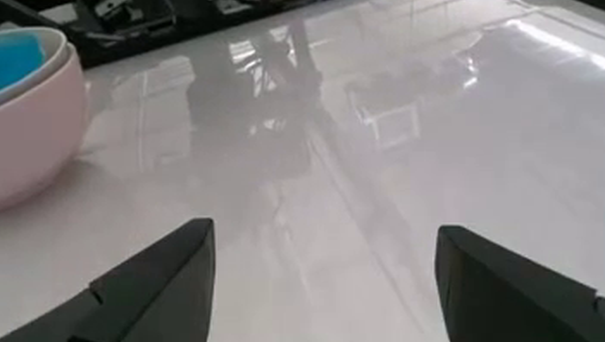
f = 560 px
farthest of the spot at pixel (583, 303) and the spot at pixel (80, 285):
the spot at pixel (80, 285)
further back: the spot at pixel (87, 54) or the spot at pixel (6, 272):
the spot at pixel (87, 54)
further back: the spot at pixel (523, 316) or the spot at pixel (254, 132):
the spot at pixel (254, 132)
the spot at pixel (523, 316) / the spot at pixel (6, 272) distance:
38.7cm
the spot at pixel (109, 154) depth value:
49.0cm
